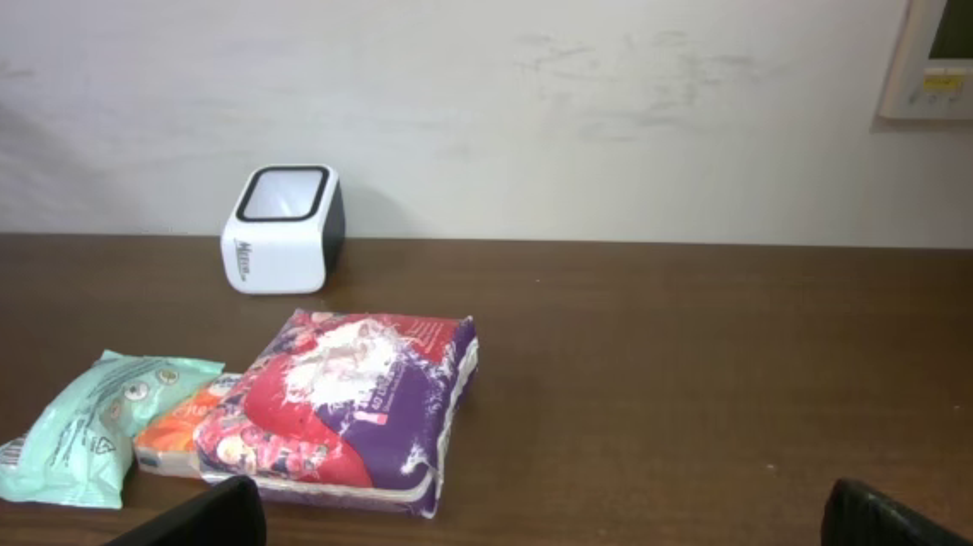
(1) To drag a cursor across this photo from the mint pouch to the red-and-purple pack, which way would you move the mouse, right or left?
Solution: right
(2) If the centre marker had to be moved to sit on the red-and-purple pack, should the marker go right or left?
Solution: left
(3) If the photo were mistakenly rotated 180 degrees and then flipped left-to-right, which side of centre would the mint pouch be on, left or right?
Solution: left
